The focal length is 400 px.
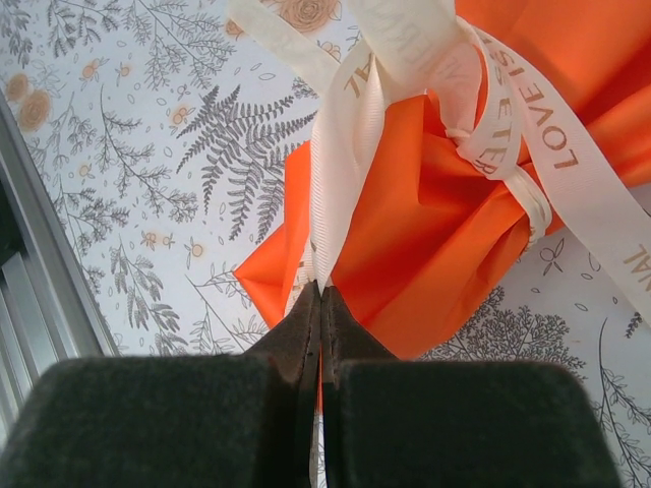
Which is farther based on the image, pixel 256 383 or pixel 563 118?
pixel 563 118

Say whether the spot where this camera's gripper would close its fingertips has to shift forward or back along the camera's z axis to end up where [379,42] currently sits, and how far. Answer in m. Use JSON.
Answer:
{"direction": "back", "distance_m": 0.022}

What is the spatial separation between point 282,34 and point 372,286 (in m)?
0.213

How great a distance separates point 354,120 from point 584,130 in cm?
8.5

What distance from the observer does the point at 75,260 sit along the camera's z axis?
0.307 m

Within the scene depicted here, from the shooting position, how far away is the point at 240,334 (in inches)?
9.85

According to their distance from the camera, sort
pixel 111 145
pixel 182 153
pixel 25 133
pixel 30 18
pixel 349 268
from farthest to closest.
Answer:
pixel 30 18 > pixel 25 133 > pixel 111 145 > pixel 182 153 > pixel 349 268

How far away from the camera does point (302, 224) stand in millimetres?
157

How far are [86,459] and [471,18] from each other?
8.03 inches

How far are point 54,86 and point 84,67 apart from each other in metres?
0.036

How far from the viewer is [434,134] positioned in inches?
6.40

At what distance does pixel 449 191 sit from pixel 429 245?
0.92 inches

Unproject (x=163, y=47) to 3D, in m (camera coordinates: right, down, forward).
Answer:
(-0.133, -0.159, 0.322)

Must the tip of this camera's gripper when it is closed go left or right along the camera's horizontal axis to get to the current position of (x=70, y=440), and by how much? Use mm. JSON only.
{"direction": "left", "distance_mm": 18}

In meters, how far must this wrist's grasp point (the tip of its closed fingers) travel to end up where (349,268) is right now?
0.015

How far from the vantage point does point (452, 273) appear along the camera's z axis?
6.37 inches

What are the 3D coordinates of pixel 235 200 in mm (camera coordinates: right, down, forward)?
(-62, -28, 271)

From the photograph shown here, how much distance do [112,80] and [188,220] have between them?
15.6 cm

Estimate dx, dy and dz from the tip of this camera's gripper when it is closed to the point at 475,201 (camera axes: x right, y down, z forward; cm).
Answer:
(6.3, -3.6, 1.7)

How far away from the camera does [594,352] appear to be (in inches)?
7.46

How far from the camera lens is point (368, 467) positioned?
0.099 ft

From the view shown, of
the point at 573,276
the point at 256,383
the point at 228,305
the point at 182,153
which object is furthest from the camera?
the point at 182,153

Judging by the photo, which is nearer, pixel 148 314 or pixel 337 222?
pixel 337 222

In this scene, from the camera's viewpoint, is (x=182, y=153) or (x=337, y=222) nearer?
(x=337, y=222)

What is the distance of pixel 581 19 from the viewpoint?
0.497 feet

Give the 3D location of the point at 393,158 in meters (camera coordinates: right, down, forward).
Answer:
(0.024, -0.031, 0.148)

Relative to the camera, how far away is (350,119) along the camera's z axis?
5.23 inches
